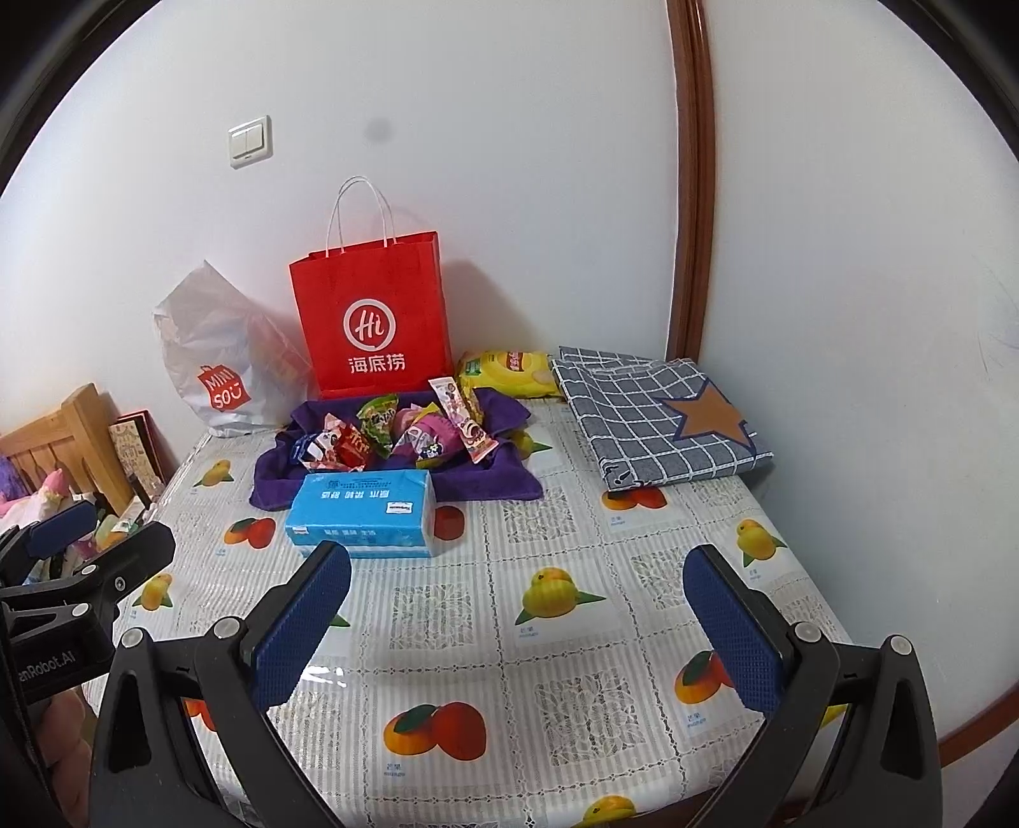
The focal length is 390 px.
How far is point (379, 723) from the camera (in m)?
0.241
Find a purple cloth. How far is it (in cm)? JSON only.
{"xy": [500, 476], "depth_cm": 45.1}
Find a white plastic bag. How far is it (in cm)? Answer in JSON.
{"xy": [228, 360], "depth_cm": 48.3}
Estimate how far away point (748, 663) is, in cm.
6.7
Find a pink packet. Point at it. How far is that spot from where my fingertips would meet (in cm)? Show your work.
Where the fingertips would meet: pixel (520, 541), depth ≈ 12.9 cm
Pink packet: pixel (479, 444), depth ≈ 48.4 cm
Forward = object depth − fingertip depth = 48.4 − 12.9 = 35.5 cm
Right of the fingertips ≈ -4.9 cm
Down from the fingertips ≈ -2.3 cm
Straight-line distance = √(forward² + right² + down²) = √(35.5² + (-4.9)² + (-2.3)²) = 35.9 cm
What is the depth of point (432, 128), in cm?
49.2
